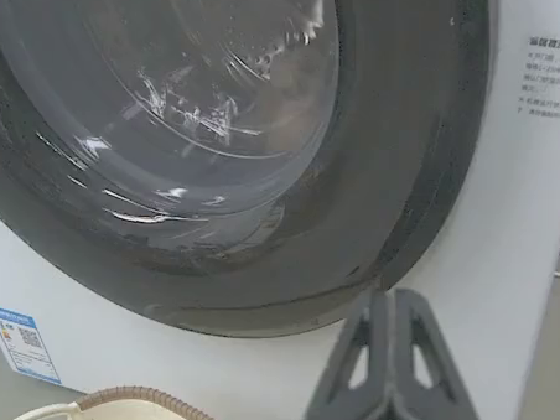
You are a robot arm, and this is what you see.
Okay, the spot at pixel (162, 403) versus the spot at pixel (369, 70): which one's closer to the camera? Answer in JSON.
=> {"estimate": "spot at pixel (369, 70)"}
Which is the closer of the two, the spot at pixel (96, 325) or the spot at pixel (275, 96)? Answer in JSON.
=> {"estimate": "spot at pixel (275, 96)"}
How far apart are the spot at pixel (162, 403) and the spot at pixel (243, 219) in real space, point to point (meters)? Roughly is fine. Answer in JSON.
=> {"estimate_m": 0.21}
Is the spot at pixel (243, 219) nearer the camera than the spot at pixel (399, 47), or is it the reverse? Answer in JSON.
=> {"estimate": "spot at pixel (399, 47)"}
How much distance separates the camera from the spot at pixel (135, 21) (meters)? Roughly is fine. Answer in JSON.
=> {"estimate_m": 0.52}
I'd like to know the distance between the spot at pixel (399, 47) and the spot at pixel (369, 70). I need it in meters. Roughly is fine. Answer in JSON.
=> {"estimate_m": 0.03}
